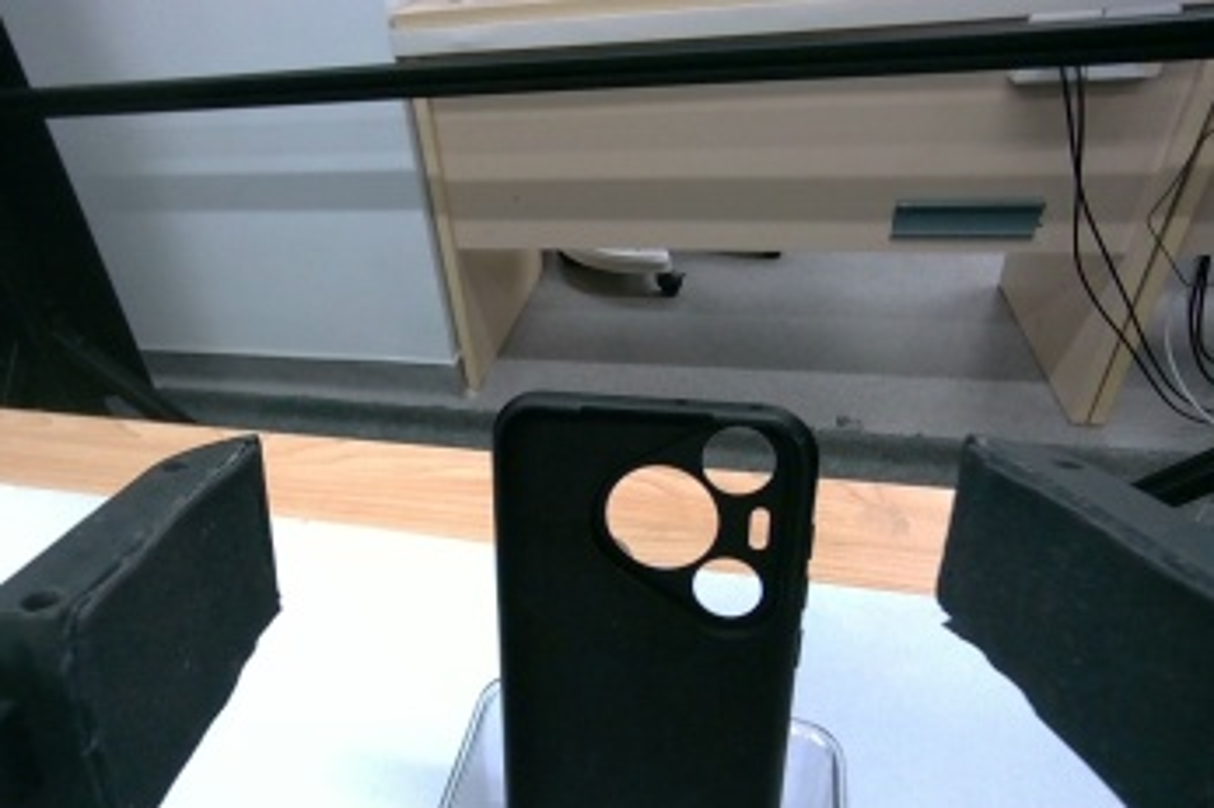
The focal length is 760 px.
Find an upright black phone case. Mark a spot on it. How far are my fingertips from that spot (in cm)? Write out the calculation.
Where the fingertips would meet: pixel (600, 463), depth ~ 11.2 cm
Upright black phone case: pixel (648, 613), depth ~ 20.0 cm
Forward = object depth - fingertip depth = 20.0 - 11.2 = 8.8 cm
Right of the fingertips ~ 2.0 cm
Down from the fingertips ~ 4.5 cm
Straight-line distance = sqrt(forward**2 + right**2 + down**2) = sqrt(8.8**2 + 2.0**2 + 4.5**2) = 10.1 cm
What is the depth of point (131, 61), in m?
1.369
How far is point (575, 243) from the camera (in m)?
1.423
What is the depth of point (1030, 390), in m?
1.464
